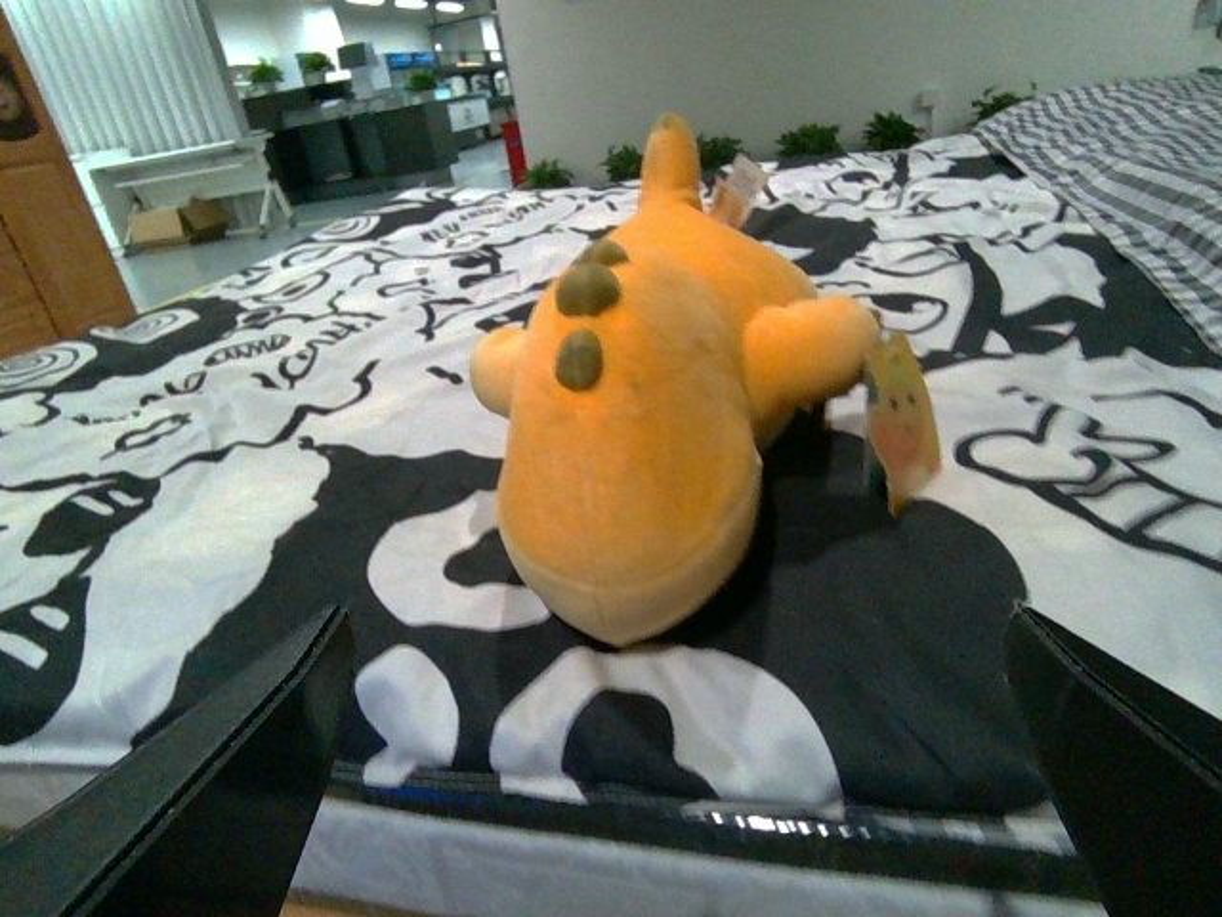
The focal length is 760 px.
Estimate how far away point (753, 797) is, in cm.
23.1
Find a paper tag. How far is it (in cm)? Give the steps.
Position in the image: (902, 409)
Opposite edges: (882, 333), (912, 497)
Apparent span = √((912 − 882)² + (497 − 333)²) = 167 px
Actual span ≈ 7.2 cm
Depth = focal length × actual span / apparent span = 760 × 7.2 / 167 = 32.8 cm
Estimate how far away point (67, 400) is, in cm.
69.1
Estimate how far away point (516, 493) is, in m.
0.260
